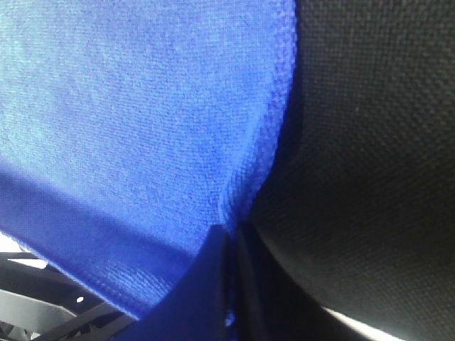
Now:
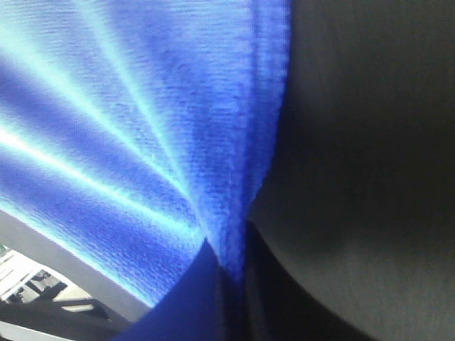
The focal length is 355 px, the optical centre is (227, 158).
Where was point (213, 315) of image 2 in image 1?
on the gripper
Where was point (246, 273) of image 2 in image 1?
on the gripper
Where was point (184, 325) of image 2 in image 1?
on the gripper
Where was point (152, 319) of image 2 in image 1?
on the gripper
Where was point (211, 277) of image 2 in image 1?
on the gripper
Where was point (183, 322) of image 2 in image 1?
on the gripper
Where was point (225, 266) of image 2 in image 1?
on the gripper
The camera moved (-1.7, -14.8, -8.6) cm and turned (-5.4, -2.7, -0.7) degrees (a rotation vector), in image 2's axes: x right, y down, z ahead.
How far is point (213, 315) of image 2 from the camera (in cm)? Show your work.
Same point in image 1: it moves with the camera, so can't triangulate
Estimated depth: about 6.8 cm
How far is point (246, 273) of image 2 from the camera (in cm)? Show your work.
Same point in image 1: it moves with the camera, so can't triangulate
Estimated depth: about 8.7 cm
